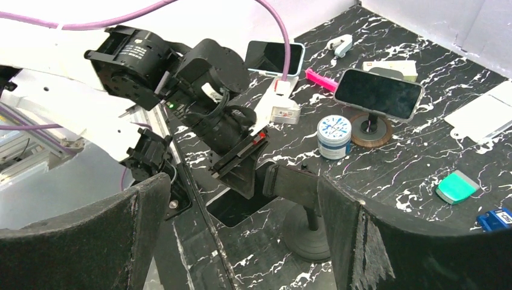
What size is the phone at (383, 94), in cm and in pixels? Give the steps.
Real span ≈ 14.6 cm
Edge pixels: (339, 83), (418, 104)
Span in pixels = √((418 − 339)² + (104 − 83)²) = 82 px
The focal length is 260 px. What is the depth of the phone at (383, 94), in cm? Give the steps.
Distance = focal length × real span ÷ span in pixels = 260 × 14.6 ÷ 82 = 46.3 cm
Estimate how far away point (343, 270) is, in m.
0.107
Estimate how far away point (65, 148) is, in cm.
73.1
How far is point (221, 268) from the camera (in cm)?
47.0
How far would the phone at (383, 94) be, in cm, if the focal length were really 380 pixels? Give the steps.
Distance = focal length × real span ÷ span in pixels = 380 × 14.6 ÷ 82 = 67.7 cm
